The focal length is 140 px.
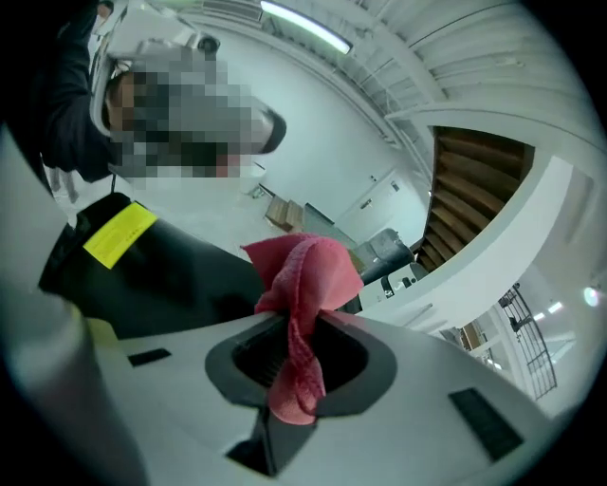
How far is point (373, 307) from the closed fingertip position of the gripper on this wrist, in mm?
1003

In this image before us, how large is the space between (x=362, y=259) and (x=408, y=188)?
244.1cm

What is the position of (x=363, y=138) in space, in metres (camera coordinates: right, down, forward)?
(1.259, -2.041, 2.388)

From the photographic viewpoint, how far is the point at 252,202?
8.480ft

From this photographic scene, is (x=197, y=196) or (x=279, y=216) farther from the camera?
(x=279, y=216)

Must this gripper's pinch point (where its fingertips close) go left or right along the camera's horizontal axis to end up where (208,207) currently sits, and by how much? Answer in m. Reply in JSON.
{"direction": "left", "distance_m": 1.304}

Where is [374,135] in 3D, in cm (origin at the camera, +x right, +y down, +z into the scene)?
(147.4, -210.6, 232.5)

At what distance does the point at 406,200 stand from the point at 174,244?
4.28 m

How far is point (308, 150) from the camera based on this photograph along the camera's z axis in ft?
8.57

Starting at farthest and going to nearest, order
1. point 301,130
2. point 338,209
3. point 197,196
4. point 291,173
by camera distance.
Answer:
point 338,209 > point 291,173 > point 301,130 > point 197,196

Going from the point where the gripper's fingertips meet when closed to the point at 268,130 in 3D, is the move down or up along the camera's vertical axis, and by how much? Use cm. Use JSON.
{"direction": "up", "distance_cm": 10.9}

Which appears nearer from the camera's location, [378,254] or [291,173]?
[378,254]

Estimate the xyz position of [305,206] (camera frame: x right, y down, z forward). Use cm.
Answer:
(11.7, -80.7, 341.1)

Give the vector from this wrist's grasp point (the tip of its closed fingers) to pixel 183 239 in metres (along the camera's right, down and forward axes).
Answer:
(-0.136, -0.053, 0.039)

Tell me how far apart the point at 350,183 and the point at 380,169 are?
30.13 inches

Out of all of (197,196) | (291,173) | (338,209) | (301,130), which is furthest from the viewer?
(338,209)

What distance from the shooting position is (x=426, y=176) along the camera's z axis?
7.121ft

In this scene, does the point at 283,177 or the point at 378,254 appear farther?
the point at 283,177

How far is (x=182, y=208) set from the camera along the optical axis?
58.80 inches

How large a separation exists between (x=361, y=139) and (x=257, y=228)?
8.720ft

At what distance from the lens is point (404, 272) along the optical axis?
4.647 ft

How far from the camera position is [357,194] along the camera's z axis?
316.8 centimetres

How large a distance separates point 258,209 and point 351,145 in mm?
2246

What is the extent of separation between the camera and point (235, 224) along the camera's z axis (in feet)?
6.37

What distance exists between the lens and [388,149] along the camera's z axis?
8.088ft

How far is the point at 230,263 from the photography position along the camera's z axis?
0.576 feet

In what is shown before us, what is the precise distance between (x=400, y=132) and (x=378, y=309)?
8.857 feet
